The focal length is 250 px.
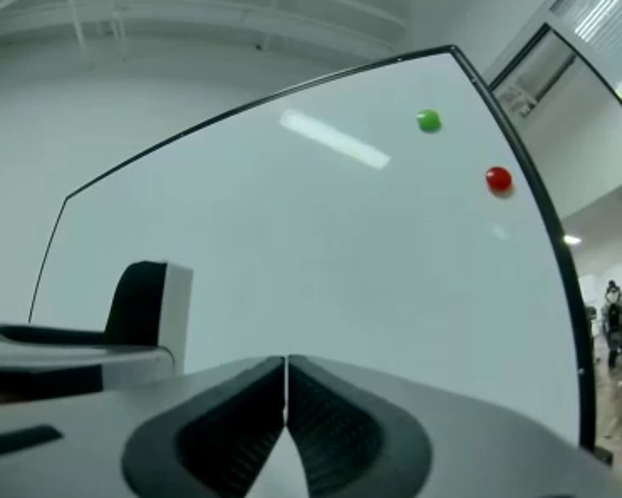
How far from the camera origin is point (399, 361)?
0.223 metres

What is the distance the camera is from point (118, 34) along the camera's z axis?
1.164 meters

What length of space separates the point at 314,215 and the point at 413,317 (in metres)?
0.159

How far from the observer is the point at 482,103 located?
27.8cm

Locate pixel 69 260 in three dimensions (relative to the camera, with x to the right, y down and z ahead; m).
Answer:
(-0.611, 0.044, 0.488)

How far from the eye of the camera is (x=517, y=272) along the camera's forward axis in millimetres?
211

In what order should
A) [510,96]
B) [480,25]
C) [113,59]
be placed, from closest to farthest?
[480,25] < [113,59] < [510,96]

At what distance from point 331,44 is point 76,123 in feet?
6.428

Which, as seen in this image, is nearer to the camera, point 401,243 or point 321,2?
point 401,243

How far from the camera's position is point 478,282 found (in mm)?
222

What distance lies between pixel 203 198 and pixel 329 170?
0.208 metres

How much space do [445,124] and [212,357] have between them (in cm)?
41.1

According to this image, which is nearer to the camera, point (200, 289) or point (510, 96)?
point (200, 289)

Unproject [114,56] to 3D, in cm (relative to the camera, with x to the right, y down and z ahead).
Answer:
(-144.2, -141.5, 124.5)

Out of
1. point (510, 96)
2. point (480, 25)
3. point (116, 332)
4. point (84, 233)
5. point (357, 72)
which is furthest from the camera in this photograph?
point (510, 96)

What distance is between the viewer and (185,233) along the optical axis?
36.8 centimetres

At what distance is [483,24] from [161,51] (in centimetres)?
222.4

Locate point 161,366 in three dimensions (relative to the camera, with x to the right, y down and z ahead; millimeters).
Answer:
(-74, 61, 111)

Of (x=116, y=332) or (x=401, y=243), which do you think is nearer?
(x=116, y=332)

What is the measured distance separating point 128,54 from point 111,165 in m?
1.024

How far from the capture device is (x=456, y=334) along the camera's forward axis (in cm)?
21.4

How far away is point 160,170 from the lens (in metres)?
0.460

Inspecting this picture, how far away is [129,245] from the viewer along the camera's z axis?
41.0 centimetres
